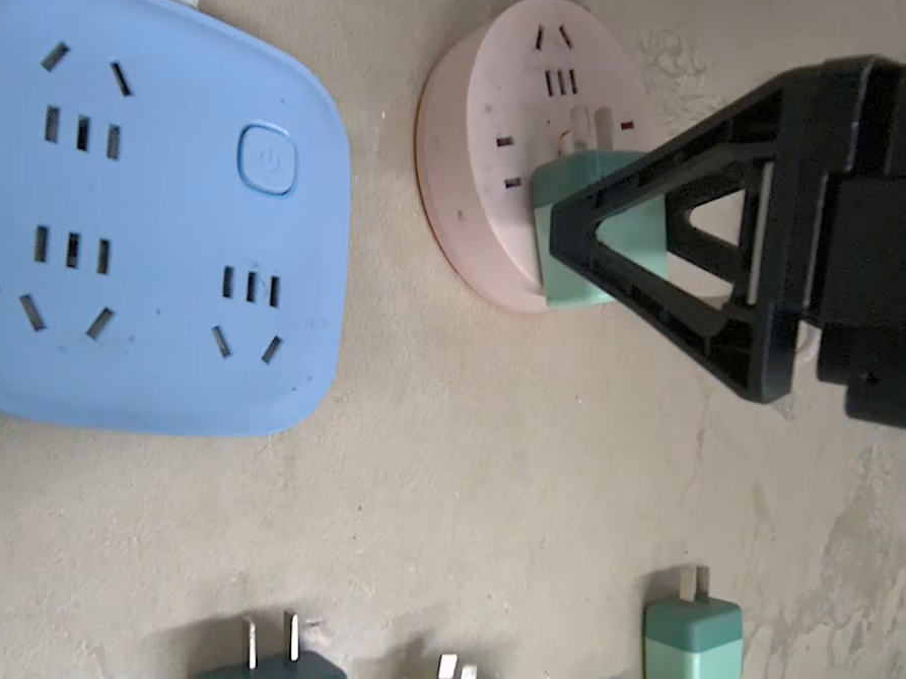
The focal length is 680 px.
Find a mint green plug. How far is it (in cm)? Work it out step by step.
Pixel: (691, 644)
Edge pixels: (644, 647), (743, 647)
Span in the image = 743 - 644 = 99 px
True span ~ 4.7 cm
Distance = focal length * true span / span in the image = 680 * 4.7 / 99 = 32.3 cm
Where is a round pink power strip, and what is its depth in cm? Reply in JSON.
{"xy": [536, 94], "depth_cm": 24.7}
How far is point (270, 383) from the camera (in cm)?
17.0
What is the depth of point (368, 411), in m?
0.220
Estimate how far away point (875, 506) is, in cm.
44.2
